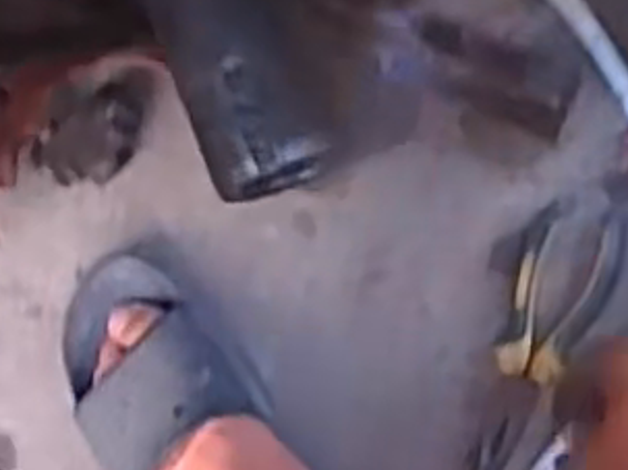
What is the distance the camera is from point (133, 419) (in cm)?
77.3

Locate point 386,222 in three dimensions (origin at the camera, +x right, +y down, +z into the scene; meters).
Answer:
(0.044, -0.008, 0.790)

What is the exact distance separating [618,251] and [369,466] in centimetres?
19.4

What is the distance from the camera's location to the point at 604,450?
1.904 feet

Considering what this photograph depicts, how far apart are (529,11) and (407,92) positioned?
0.283ft

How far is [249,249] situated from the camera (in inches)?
31.38

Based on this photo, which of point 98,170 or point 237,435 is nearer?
point 237,435

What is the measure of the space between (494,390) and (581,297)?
0.07 metres

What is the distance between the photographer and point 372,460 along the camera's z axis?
78.3 cm

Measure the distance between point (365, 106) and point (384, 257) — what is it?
0.302ft

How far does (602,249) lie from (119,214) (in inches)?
11.56

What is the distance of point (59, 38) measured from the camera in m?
0.46

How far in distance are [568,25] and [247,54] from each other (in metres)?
0.43

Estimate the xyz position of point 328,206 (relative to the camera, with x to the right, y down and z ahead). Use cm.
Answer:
(0.9, -1.8, 79.6)

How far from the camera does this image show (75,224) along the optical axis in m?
0.81

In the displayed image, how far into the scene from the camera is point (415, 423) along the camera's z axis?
78.2cm

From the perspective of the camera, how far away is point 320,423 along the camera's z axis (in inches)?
31.01

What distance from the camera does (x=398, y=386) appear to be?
78.2 centimetres

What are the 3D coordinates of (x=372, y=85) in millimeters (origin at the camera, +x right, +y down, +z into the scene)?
(35, -90, 786)
